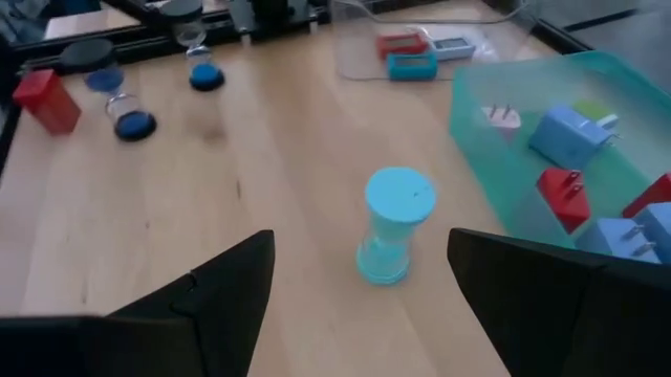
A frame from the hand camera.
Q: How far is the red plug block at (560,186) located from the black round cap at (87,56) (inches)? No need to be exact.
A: 17
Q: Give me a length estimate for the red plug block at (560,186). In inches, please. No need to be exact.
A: 2
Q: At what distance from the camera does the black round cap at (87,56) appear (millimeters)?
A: 321
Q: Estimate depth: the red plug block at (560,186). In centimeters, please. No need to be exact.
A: 27
